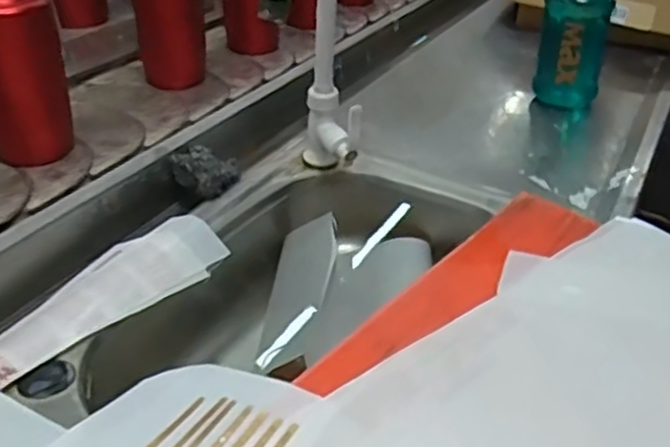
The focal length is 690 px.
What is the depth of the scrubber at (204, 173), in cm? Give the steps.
Edges: (171, 172), (240, 172)
Actual size ~ 7.5 cm
Size in pixels = 240 - 171 = 69 px
Depth = focal length * actual size / size in pixels = 690 * 7.5 / 69 = 75.0 cm
